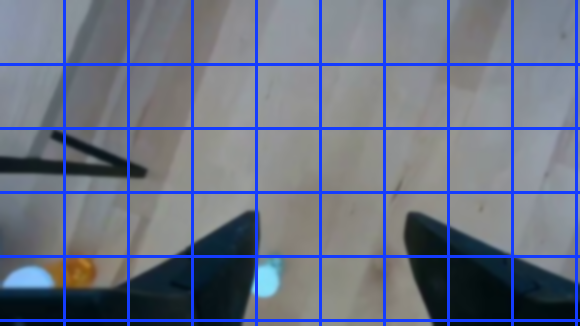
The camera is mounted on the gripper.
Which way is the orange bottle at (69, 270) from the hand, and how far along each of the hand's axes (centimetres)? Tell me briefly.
Approximately 25.1cm left, 15.1cm down and 18.3cm forward.

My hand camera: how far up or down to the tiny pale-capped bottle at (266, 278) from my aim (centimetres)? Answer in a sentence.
That's 12.7cm down, gripper frame.

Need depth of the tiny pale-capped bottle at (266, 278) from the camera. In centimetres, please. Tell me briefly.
Close to 28.6cm.

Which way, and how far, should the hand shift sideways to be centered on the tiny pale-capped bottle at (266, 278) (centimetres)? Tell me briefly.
Roughly 4.1cm left for the tiny pale-capped bottle at (266, 278).

